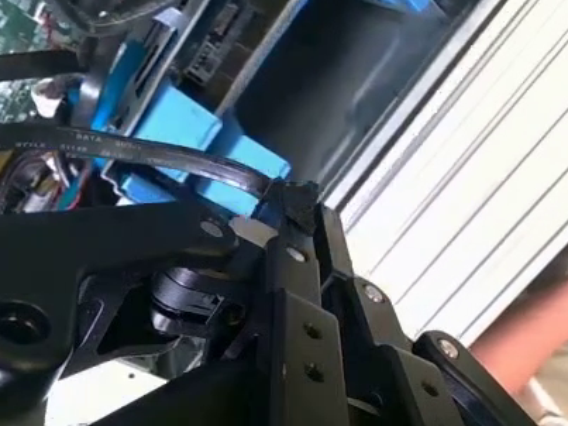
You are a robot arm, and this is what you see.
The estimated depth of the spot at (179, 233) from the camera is 10 cm.
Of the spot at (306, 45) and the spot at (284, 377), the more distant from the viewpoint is the spot at (306, 45).
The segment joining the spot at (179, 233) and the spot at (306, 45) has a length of 21 cm.
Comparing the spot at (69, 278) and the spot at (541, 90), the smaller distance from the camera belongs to the spot at (69, 278).
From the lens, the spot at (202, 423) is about 7 cm away.
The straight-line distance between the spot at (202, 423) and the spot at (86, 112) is 16 cm.
